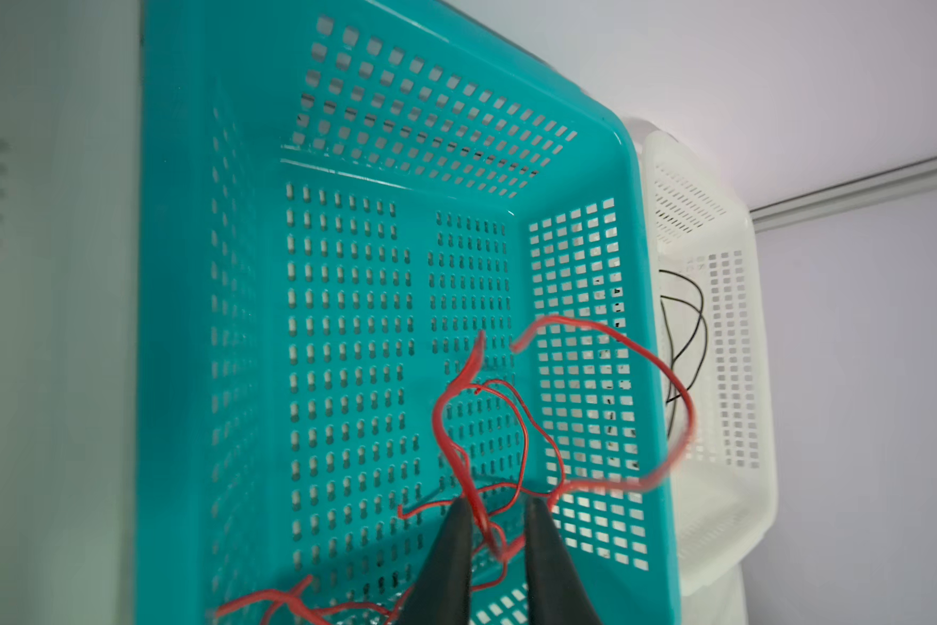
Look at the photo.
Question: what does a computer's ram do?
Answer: it temporarily stores the data and programs the computer is using right now.

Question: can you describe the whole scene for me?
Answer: a teal plastic basket with lots of small holes sits in the middle, with red cables or cords tangled inside and sticking up out of it. next to it is a white plastic basket with a thin black cord in it. the background is pale walls, and dark gripper fingers show at the bottom edge.

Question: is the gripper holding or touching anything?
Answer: it seems to be holding a red cord between its dark fingers.

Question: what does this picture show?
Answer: it's a close view into a teal plastic basket with red cords in it, with a white basket beside it and dark gripper tips at the bottom.

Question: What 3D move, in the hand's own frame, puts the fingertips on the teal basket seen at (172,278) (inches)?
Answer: 3.6 inches left, then 2.0 inches up, then 1.4 inches forward

